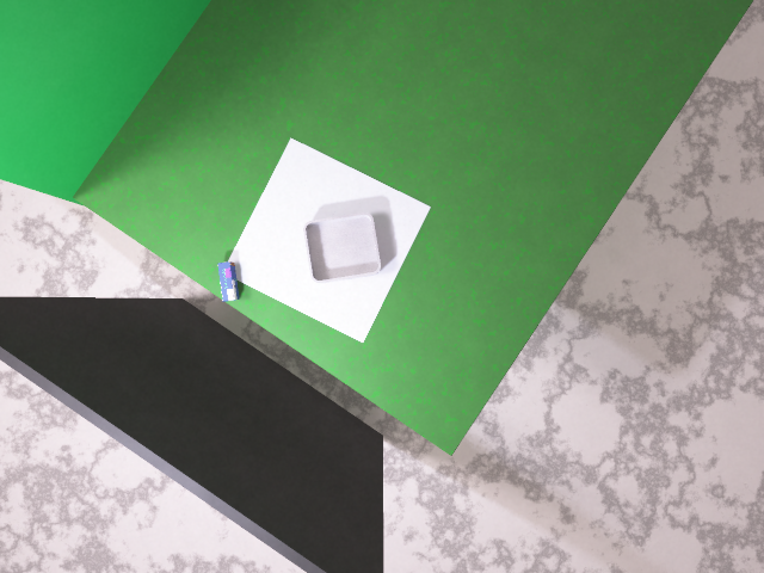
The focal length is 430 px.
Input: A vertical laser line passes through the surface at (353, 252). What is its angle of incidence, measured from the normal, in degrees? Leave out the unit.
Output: 0
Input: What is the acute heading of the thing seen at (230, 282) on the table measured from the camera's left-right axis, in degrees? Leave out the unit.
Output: 82
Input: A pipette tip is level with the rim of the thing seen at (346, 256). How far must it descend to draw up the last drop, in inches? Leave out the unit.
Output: 1.2
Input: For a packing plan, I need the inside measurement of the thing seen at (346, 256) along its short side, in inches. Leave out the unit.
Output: 4.8
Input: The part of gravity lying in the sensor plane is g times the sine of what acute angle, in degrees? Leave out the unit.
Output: 2
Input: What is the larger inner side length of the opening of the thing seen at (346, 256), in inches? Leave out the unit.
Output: 5.4
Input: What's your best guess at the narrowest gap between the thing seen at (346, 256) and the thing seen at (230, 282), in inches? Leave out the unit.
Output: 6.4
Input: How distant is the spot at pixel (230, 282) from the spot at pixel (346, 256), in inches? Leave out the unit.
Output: 9.8
